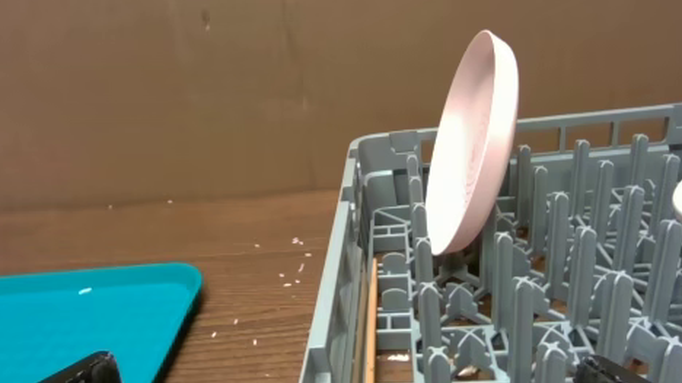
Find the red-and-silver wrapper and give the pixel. This photo doesn't show any red-and-silver wrapper.
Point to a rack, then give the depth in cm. <395, 340>, 34.9 centimetres
